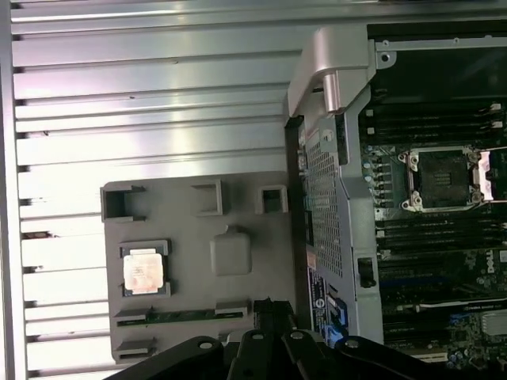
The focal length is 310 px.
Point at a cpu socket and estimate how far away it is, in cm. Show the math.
Pixel: (442, 174)
Edges: (407, 181), (480, 176)
Size in pixels = sqrt((480 - 407)^2 + (181 - 176)^2) = 73 px
Physical size ≈ 8.6 cm
Depth = focal length * physical size / size in pixels = 310 * 8.6 / 73 = 36.5 cm
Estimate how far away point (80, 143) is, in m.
0.37
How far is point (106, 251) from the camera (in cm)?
36.1
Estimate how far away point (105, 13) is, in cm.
37.9
